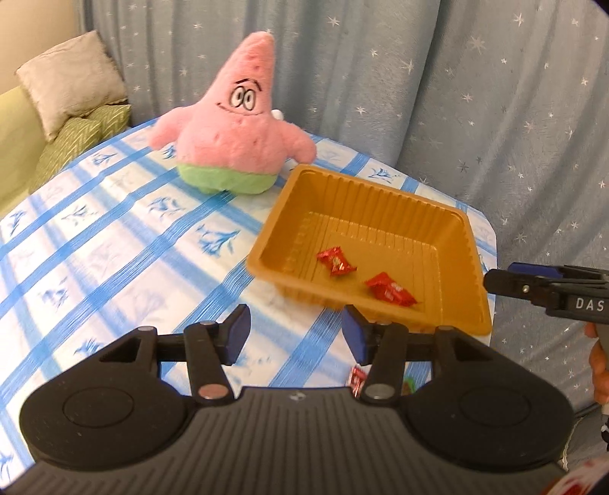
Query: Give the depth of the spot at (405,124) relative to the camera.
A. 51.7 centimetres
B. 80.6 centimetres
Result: A.
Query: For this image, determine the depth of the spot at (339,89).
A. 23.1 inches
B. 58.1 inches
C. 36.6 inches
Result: A.
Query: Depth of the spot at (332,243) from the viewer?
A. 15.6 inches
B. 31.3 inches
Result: A.
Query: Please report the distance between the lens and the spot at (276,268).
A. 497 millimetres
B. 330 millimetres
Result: B.
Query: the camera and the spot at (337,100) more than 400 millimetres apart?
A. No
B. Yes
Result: B.
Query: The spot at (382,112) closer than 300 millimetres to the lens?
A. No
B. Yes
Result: A.
